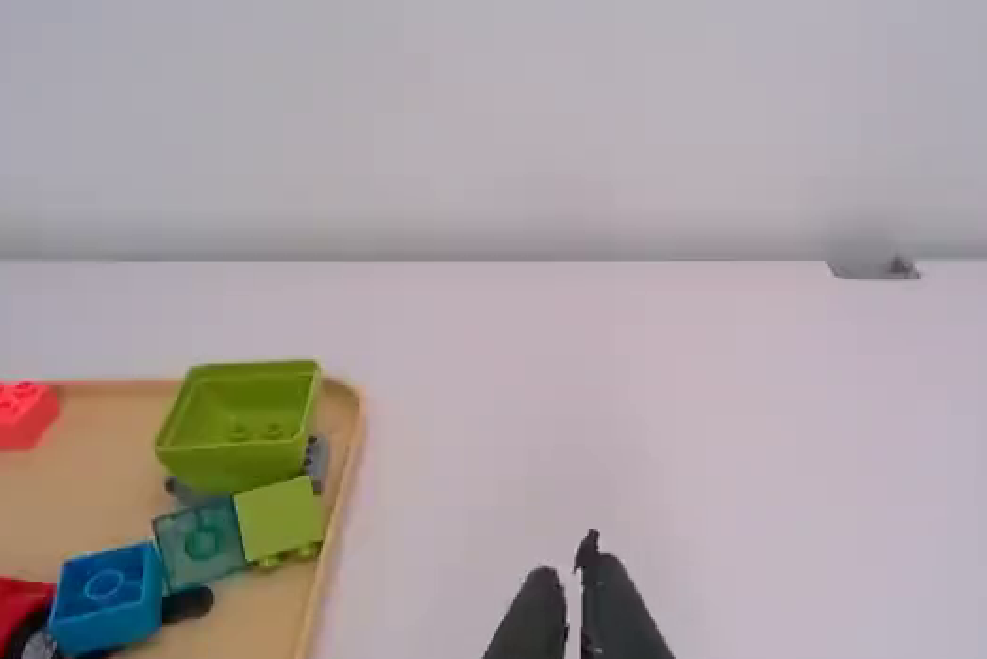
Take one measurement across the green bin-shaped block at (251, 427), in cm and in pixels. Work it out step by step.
Physical size ≈ 6.8 cm
Edge pixels: (156, 432), (315, 425)
Size in pixels = √((315 − 156)² + (432 − 425)²) = 159 px
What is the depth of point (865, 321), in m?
0.502
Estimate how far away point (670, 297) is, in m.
0.526
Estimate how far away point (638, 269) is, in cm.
56.2
